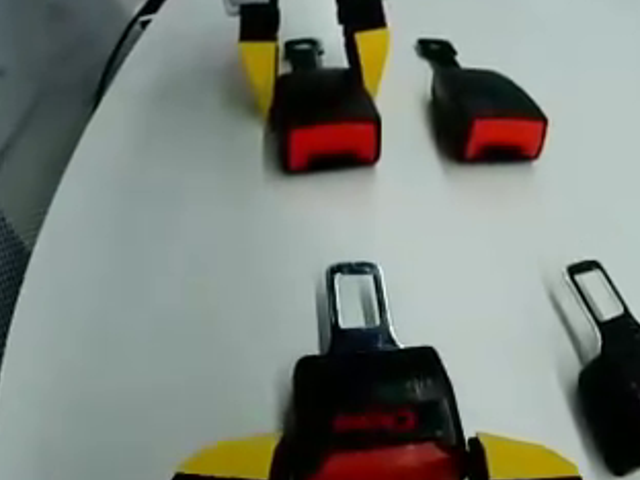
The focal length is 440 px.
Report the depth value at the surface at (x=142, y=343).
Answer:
Approximately 16.5 cm
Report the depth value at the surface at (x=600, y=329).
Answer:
Approximately 14.1 cm
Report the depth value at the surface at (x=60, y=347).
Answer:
Approximately 16.3 cm
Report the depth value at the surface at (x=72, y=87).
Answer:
Approximately 29.8 cm
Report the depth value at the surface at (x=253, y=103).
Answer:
Approximately 26.8 cm
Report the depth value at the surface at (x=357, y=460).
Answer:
Approximately 10.8 cm
